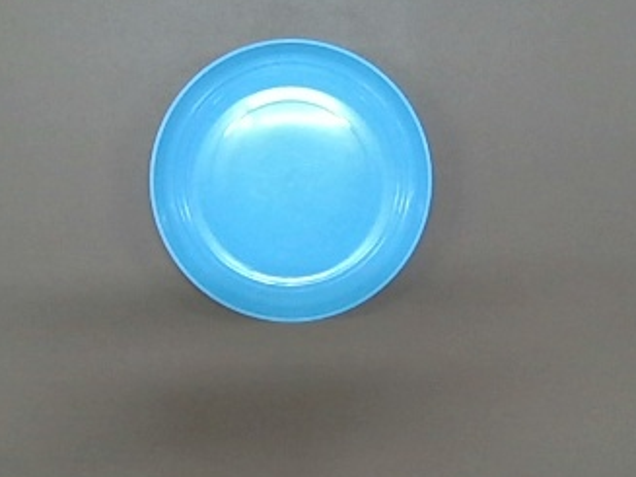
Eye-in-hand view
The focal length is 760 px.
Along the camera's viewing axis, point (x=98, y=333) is 56 cm out.
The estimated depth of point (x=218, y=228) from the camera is 55 cm.
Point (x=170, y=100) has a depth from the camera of 54 cm.
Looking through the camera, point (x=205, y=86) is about 52 cm away.
